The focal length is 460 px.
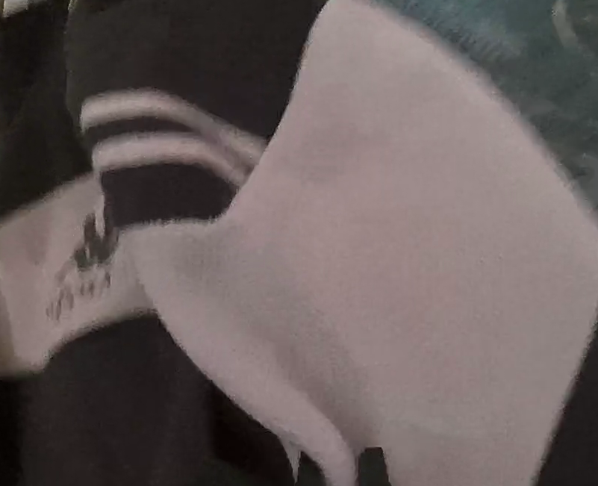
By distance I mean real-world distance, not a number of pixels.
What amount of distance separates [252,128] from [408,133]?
0.06 m

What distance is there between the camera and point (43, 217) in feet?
0.96

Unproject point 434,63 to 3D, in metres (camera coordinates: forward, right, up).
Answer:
(0.163, 0.050, 0.072)

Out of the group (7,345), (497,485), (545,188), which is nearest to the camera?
(497,485)

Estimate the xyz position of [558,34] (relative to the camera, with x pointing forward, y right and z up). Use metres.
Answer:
(0.159, 0.106, 0.096)

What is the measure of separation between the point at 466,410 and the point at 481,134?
3.76 inches

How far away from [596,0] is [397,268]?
0.523 ft

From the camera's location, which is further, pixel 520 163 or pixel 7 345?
pixel 7 345

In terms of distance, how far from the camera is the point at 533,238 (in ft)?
0.44

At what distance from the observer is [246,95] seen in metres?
0.19

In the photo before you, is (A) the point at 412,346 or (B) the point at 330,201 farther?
(B) the point at 330,201

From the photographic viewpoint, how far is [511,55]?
0.548 ft

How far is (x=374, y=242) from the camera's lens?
15.5cm

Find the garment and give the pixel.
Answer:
[83,263]

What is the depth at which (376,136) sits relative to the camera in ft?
0.54

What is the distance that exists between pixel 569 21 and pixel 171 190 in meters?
0.18

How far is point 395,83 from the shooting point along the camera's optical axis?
16.7 cm

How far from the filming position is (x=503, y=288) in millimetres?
135
